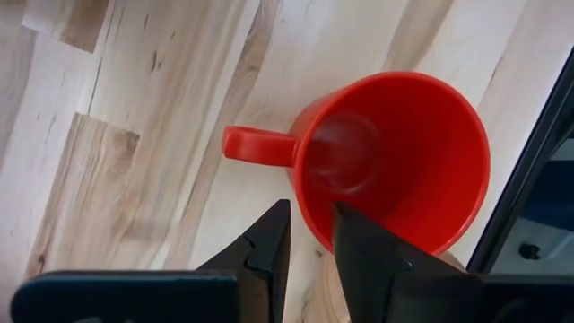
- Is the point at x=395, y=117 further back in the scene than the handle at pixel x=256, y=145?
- Yep
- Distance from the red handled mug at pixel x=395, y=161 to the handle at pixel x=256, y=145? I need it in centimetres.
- That's roughly 10.0cm.
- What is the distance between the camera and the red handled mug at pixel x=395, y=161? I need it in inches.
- Around 7.2in.
